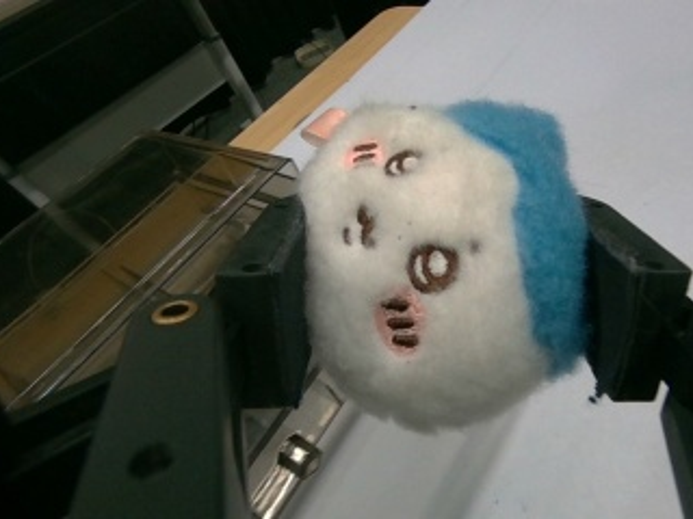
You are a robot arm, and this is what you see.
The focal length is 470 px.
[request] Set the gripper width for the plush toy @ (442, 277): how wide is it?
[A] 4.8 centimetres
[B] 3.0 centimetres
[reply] [A] 4.8 centimetres
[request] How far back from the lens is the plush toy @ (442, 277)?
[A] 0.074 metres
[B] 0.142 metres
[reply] [A] 0.074 metres
